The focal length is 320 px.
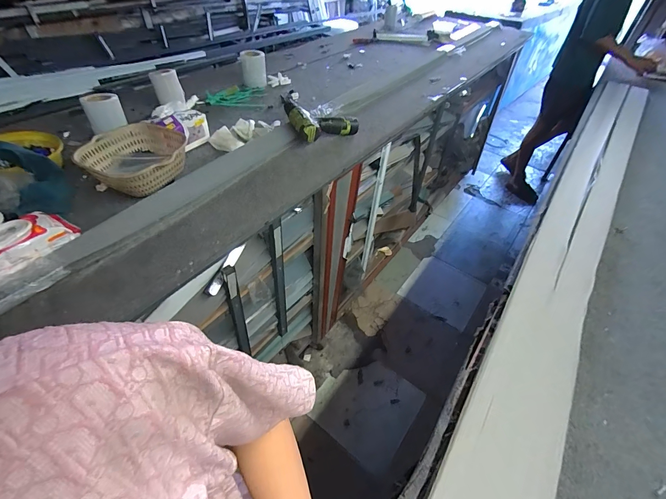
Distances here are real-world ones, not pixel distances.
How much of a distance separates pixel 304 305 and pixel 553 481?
0.892 m

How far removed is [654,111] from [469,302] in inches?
45.95

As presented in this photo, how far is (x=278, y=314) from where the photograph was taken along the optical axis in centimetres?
103.5

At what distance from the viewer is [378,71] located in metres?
1.413

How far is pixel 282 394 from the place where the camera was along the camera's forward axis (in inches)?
11.37

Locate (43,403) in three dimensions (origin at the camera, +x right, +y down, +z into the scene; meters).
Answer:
(-0.124, 0.066, 0.137)

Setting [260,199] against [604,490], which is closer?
[604,490]

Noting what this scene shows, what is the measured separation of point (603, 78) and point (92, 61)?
291.8cm

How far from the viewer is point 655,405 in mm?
538

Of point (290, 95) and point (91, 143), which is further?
point (290, 95)

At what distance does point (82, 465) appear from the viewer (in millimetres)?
141

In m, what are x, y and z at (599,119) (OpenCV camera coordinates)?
(1.081, -0.528, 1.300)

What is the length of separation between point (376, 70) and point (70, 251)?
134.6 centimetres

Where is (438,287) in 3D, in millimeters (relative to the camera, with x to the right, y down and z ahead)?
(636, 230, 1927)

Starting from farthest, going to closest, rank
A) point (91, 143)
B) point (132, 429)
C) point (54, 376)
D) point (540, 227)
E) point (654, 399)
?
point (540, 227) → point (91, 143) → point (654, 399) → point (132, 429) → point (54, 376)

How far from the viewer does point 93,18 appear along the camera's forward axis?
1.507 meters

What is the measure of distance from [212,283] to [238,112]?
1.970ft

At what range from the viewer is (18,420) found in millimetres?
130

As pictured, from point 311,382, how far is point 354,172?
2.472 ft

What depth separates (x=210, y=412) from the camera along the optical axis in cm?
22.2

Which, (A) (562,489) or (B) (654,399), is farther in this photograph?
(B) (654,399)

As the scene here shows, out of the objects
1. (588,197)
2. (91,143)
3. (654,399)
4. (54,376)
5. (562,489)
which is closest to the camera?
(54,376)

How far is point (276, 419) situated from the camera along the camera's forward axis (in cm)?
35.1
